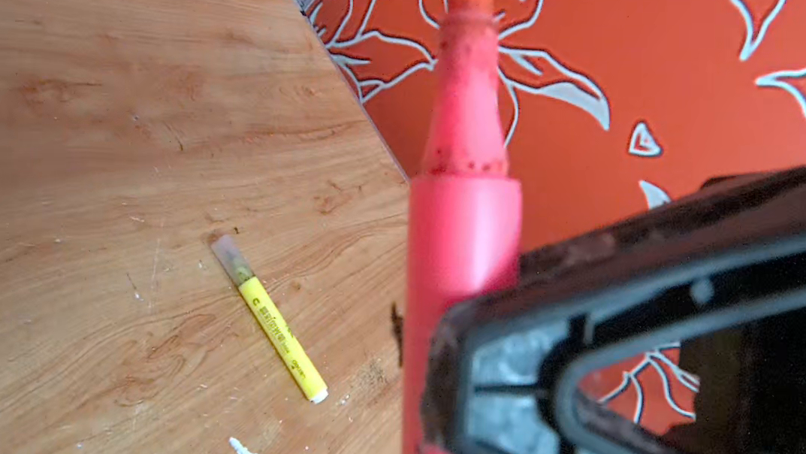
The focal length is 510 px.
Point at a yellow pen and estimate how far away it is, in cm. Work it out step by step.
Pixel: (249, 286)
Opposite edges: (218, 239), (322, 400)
Span in pixels = √((322 − 218)² + (400 − 239)²) = 192 px
True span ≈ 13.4 cm
Depth = focal length × true span / span in pixels = 510 × 13.4 / 192 = 35.6 cm
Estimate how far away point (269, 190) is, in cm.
45.3
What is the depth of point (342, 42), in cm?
73.8
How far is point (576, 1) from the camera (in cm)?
60.3
